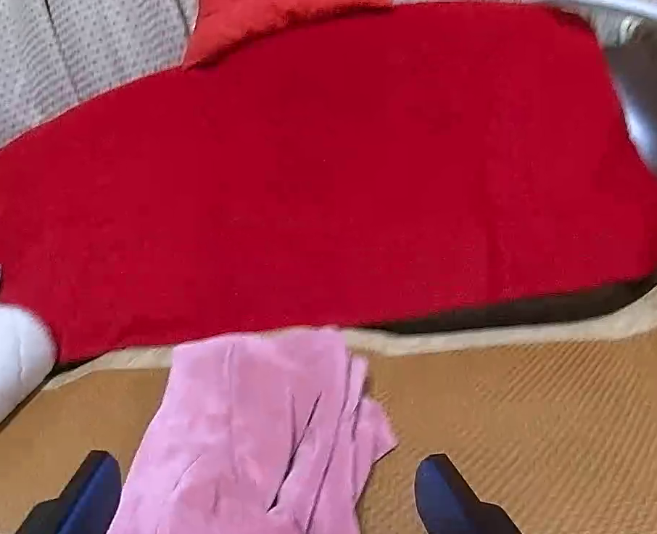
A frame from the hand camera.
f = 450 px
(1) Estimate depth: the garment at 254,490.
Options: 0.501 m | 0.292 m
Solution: 0.292 m
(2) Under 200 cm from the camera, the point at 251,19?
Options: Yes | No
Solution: Yes
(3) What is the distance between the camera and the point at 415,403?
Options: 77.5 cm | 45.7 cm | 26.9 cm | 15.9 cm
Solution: 45.7 cm
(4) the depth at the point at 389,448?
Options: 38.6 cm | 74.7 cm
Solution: 38.6 cm
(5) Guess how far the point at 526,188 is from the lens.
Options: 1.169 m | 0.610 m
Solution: 0.610 m
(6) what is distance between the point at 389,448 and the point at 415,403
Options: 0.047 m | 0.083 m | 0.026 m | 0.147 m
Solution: 0.083 m
